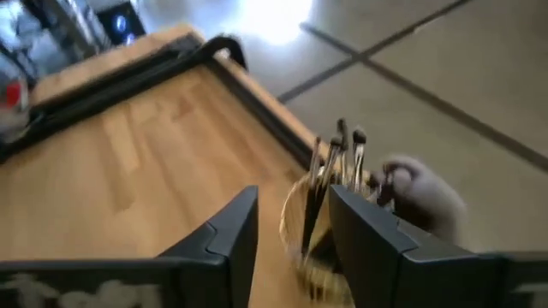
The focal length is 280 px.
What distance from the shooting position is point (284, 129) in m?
0.351

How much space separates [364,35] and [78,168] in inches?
79.13

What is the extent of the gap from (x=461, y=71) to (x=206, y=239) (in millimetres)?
1975

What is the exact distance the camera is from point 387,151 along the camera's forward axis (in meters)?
1.340

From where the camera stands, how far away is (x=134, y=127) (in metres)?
0.405

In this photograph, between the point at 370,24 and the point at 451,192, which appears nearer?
the point at 451,192

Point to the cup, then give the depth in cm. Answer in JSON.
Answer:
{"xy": [318, 244], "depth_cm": 17.8}

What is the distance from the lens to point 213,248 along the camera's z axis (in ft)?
0.200

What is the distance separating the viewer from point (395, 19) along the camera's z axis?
2.037m

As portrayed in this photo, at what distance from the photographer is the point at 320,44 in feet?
6.391

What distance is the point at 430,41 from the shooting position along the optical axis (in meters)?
1.821

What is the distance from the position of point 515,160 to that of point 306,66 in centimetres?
120.4

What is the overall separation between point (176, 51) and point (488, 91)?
1680 mm

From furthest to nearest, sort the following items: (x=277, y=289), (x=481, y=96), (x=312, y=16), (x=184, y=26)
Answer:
(x=312, y=16), (x=481, y=96), (x=184, y=26), (x=277, y=289)

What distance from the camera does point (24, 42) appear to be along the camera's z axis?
2.102 meters

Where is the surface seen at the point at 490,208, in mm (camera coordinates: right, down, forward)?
(879, 230, 1116)

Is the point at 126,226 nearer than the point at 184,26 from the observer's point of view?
Yes

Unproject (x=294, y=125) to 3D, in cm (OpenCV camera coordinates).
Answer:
(2.8, -3.3, 35.2)
